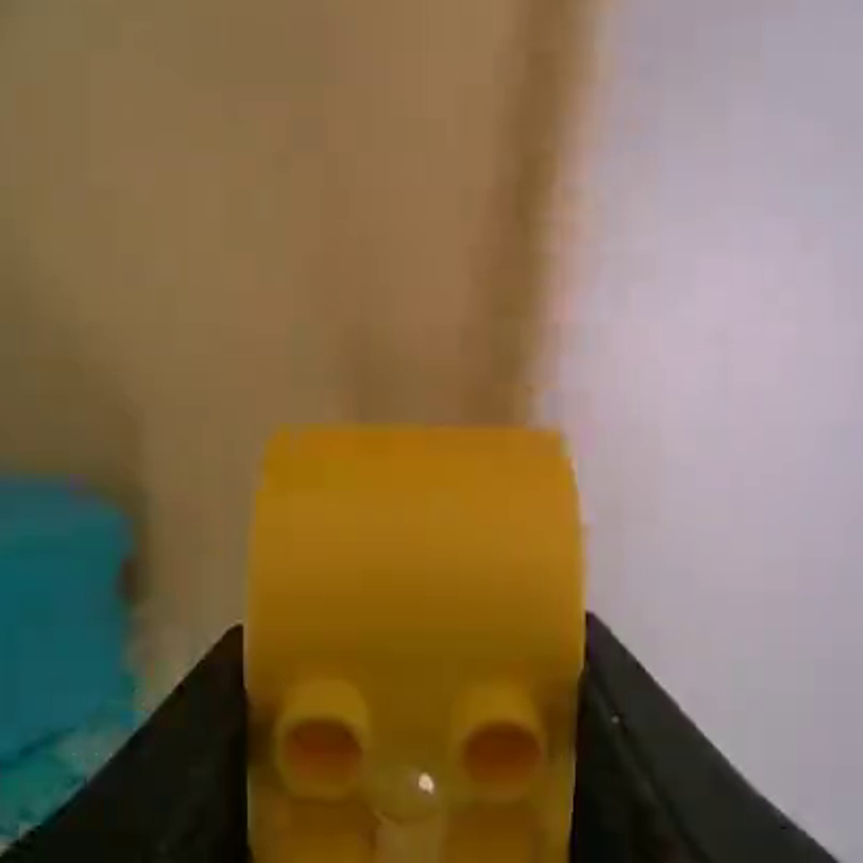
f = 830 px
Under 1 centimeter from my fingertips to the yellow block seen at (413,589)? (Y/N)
N

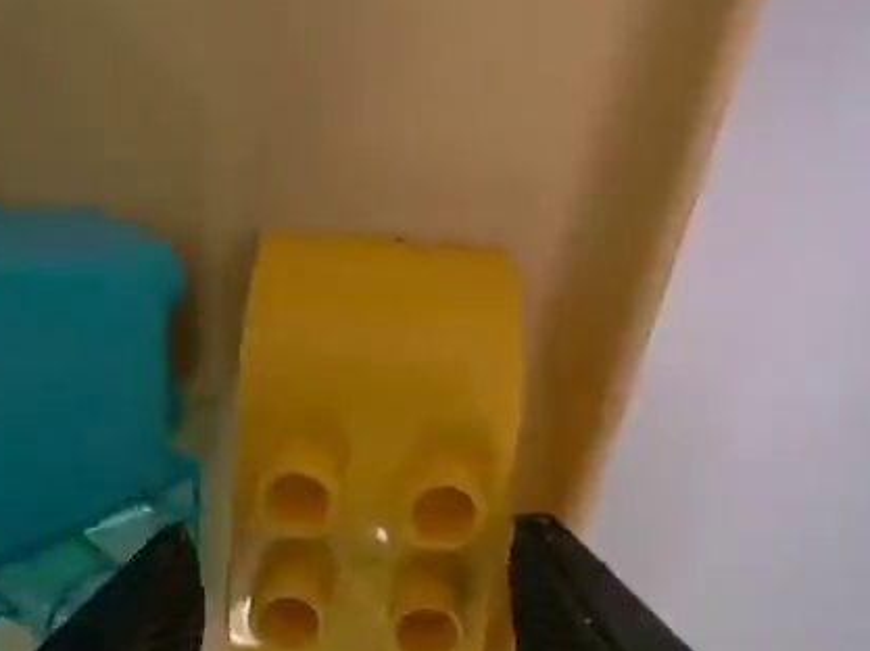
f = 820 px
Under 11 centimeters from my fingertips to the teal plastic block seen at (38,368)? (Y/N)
Y

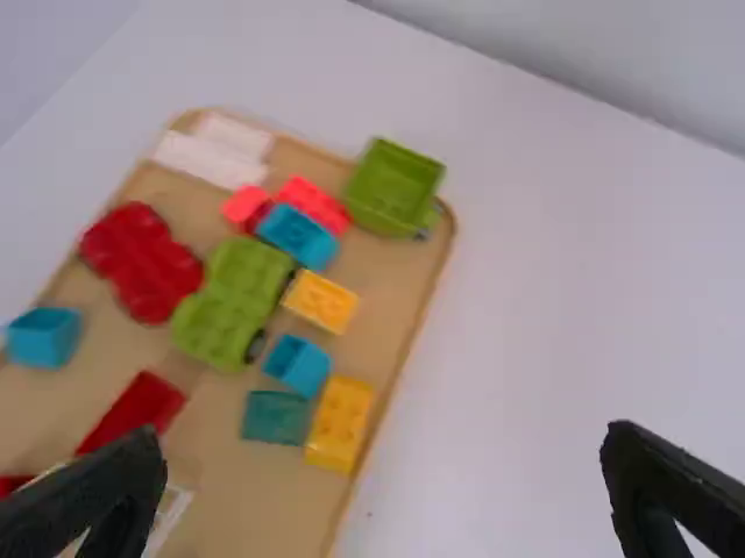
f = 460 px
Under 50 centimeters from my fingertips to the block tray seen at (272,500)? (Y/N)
Y

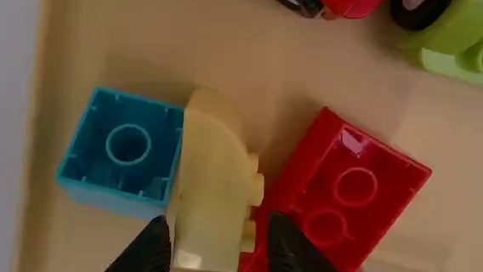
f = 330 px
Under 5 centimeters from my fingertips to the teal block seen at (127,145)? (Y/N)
Y

